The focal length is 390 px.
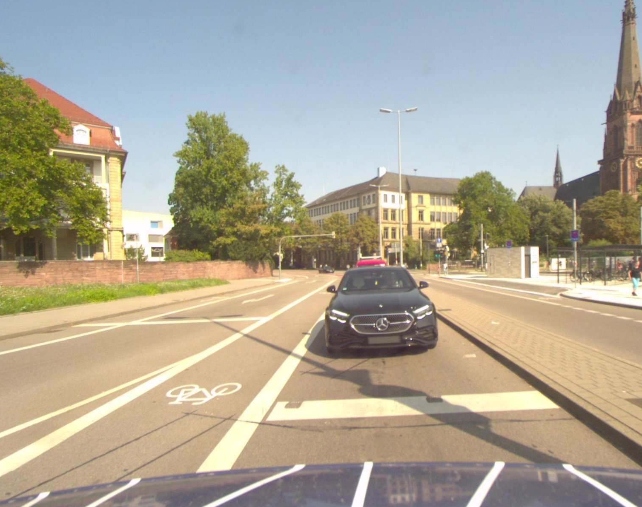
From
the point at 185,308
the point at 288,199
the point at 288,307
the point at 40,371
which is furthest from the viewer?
the point at 288,199

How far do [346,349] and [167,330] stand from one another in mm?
7681

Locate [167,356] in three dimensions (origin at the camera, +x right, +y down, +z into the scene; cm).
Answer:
(-298, 206, 806)

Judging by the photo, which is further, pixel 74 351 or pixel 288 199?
pixel 288 199

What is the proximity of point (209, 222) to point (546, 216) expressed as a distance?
2527 inches

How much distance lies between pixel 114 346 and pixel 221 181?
44216 millimetres

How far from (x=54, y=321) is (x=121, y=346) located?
6108 millimetres

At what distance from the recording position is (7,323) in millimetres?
13655

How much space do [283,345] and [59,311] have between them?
1228cm

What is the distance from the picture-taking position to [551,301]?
47.2 ft

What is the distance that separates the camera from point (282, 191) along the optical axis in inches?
2186

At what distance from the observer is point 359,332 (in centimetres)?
604

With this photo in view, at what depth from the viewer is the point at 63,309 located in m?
16.8

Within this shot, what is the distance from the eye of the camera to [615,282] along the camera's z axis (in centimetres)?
2445

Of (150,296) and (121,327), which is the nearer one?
(121,327)

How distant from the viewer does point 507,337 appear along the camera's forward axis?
6.97m

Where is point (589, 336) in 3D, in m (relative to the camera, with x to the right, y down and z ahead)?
(5.56, 1.70, 7.29)

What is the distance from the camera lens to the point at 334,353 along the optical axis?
6.05 m

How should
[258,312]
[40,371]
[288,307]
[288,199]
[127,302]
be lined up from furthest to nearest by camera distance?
[288,199] → [127,302] → [288,307] → [258,312] → [40,371]

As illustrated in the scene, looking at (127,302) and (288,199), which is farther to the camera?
(288,199)

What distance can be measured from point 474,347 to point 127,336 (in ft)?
29.9

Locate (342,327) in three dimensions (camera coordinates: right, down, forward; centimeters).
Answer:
(39, 122, 631)

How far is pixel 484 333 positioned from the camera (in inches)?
292
